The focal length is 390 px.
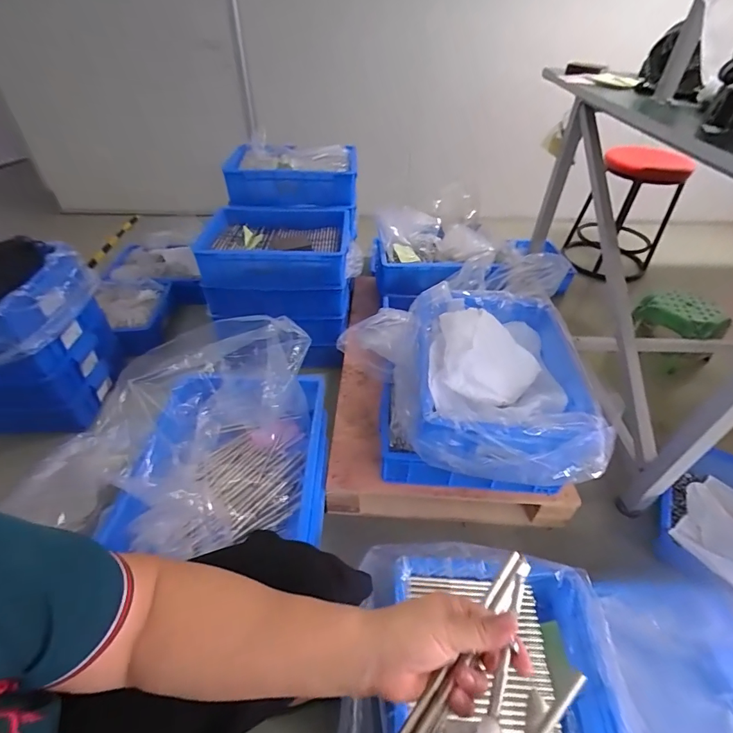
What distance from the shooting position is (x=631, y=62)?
2.011m

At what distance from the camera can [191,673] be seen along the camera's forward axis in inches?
12.07

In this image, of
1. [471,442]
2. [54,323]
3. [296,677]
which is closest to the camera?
[296,677]

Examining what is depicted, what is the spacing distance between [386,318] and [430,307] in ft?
0.614

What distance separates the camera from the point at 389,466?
0.858 meters

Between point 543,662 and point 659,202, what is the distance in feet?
6.136

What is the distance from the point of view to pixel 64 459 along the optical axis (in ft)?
3.028

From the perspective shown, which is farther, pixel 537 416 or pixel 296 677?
pixel 537 416

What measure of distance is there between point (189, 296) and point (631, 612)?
1.628 meters

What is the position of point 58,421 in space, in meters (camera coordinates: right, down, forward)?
(-0.849, 0.151, 1.088)

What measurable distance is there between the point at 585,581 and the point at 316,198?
3.818ft

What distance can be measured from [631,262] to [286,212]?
153.5 cm

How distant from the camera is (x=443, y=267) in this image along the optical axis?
1200 millimetres

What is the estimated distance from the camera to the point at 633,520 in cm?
97.9

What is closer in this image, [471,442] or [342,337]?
[471,442]

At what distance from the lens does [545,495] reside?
84.7 centimetres

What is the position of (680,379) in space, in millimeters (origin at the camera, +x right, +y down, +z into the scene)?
(1105, 44, 1387)

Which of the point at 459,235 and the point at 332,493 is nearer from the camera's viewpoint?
the point at 332,493

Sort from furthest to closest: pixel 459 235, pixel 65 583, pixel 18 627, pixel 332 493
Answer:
pixel 459 235 > pixel 332 493 > pixel 65 583 > pixel 18 627

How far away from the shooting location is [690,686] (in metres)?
0.643

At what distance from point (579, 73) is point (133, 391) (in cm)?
137.2

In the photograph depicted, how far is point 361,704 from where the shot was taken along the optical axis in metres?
0.560

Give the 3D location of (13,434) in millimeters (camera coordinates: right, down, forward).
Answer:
(-977, 188, 1093)
